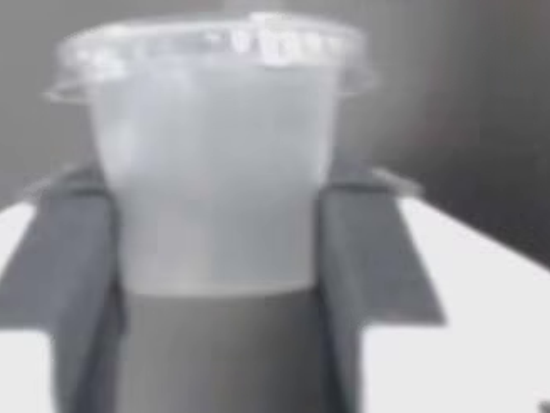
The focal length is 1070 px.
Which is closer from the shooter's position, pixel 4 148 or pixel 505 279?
pixel 505 279

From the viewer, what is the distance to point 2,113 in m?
0.32

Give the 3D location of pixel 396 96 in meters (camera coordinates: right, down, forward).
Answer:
(0.034, -0.031, 0.303)

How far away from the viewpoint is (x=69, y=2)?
0.35 m

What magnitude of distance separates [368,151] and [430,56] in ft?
0.13

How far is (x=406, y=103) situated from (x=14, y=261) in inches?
8.93

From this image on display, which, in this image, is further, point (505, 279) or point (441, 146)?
point (441, 146)

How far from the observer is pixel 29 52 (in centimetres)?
33.7

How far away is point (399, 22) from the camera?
12.60 inches

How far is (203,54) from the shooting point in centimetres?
10.2

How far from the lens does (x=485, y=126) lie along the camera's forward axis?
292mm

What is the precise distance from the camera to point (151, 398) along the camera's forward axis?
0.854 feet

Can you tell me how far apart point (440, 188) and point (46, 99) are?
0.406 ft

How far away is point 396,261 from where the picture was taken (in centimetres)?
8.4

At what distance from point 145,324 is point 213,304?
1.8cm

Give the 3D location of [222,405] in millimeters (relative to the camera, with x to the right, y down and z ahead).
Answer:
(-13, 47, 256)

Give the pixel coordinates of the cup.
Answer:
(212, 165)
